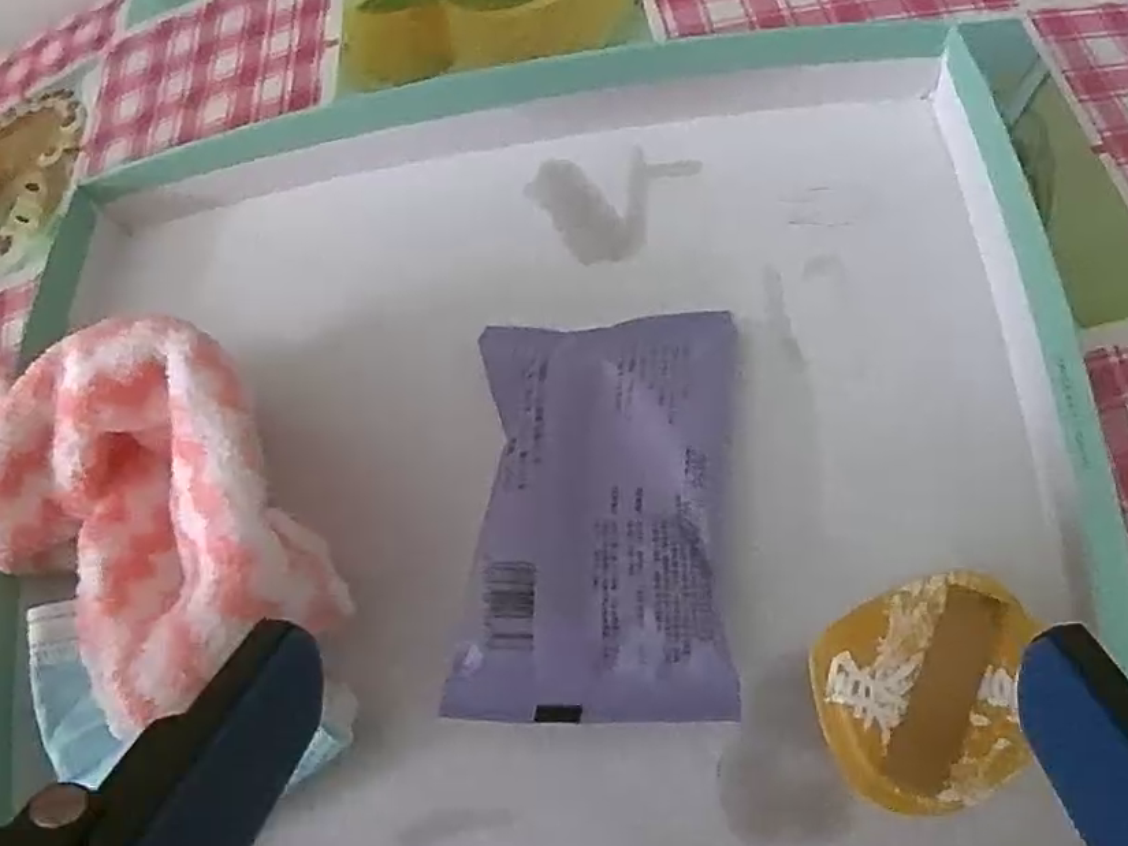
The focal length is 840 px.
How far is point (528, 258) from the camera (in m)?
0.23
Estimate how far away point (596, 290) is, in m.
0.22
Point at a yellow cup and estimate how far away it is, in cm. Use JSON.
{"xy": [929, 689], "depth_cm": 15.6}
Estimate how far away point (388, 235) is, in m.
0.24
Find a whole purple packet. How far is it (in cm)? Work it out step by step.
Location: (599, 511)
Edges: (483, 518), (728, 518)
Apparent size = 728 - 483 = 245 px
True size ≈ 5.3 cm
Depth = focal length · true size / apparent size = 840 · 5.3 / 245 = 18.2 cm
